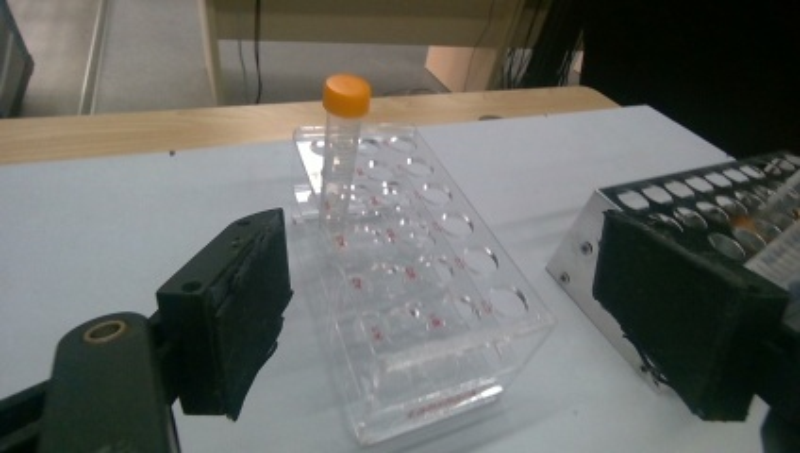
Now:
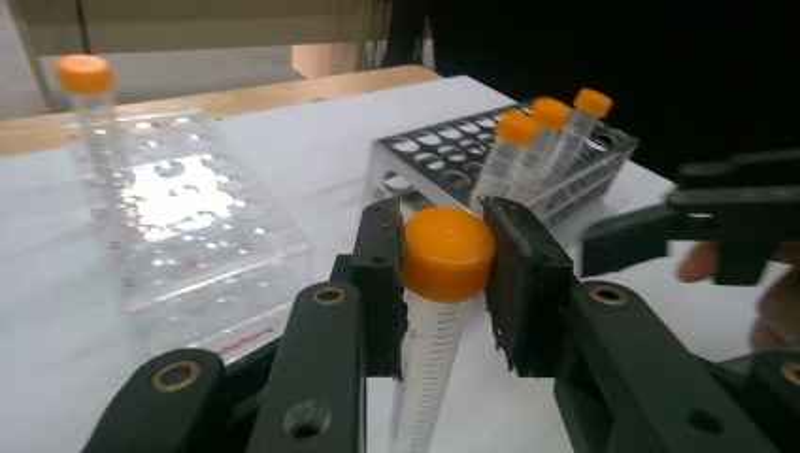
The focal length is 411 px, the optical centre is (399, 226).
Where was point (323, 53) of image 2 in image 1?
[460, 57]
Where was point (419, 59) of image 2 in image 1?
[565, 73]
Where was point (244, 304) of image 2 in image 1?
[464, 367]
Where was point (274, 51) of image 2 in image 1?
[410, 50]
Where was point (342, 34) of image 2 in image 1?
[485, 40]
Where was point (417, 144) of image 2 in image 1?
[645, 199]
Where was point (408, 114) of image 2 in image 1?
[587, 145]
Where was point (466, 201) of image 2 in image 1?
hidden
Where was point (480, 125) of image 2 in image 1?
[711, 183]
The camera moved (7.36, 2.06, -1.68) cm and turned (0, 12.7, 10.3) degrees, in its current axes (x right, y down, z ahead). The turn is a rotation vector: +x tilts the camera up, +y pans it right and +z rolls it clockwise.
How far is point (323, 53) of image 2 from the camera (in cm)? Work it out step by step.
In image 1: (460, 57)
Lens distortion: small
Corrected for the turn = (460, 57) rotated by (0, -12.7, -10.3) degrees = (338, 57)
Shift in x = 338 - 323 = 15 px
Pixels from centre = 338 - 399 = -61 px
Depth = (focal length × move right - pixels from centre × move ahead) / shift = (411 × 7.36 - (-61) × (-1.68)) / 15 = (3024.96 - 102.48) / 15 = 2922.48 / 15 = 194.8 cm
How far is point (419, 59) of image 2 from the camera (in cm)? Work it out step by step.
In image 1: (565, 73)
Lens distortion: small
Corrected for the turn = (565, 73) rotated by (0, -12.7, -10.3) degrees = (439, 63)
Shift in x = 439 - 419 = 20 px
Pixels from centre = 439 - 399 = 40 px
Depth = (focal length × move right - pixels from centre × move ahead) / shift = (411 × 7.36 - 40 × (-1.68)) / 20 = (3024.96 - (-67.2)) / 20 = 3092.16 / 20 = 154.6 cm
